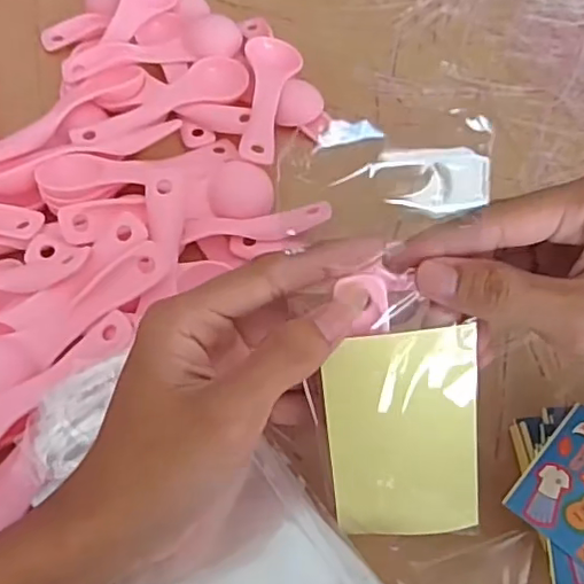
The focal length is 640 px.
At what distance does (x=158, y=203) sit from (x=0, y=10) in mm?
251

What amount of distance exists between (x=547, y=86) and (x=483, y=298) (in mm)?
253

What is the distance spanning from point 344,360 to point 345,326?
0.60 inches

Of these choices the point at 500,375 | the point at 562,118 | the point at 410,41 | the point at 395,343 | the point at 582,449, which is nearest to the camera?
the point at 395,343

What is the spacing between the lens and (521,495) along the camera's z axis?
10.38 inches

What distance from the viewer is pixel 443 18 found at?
45.9cm

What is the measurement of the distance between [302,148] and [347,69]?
0.243 feet

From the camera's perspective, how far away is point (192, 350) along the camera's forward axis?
22.8 cm

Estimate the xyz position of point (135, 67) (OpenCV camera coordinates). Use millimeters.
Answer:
(-96, -139, 421)

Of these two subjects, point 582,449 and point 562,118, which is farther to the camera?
point 562,118

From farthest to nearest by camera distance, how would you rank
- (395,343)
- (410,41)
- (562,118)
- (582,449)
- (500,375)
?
1. (410,41)
2. (562,118)
3. (500,375)
4. (582,449)
5. (395,343)

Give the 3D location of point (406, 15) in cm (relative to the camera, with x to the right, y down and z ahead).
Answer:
(8.2, -19.3, 46.4)

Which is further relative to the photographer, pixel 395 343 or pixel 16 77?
pixel 16 77

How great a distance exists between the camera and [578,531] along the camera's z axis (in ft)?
0.831

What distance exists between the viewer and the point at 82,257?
0.317 m

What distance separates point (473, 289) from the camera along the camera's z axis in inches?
8.87

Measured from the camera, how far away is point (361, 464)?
0.251 meters

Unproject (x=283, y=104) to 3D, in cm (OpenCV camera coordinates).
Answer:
(-0.4, -11.2, 40.0)

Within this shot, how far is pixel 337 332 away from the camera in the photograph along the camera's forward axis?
0.231 m

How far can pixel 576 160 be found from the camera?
38.6 cm

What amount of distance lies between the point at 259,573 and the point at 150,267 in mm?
149

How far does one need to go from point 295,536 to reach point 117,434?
0.285 feet

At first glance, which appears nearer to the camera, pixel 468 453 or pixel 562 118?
pixel 468 453
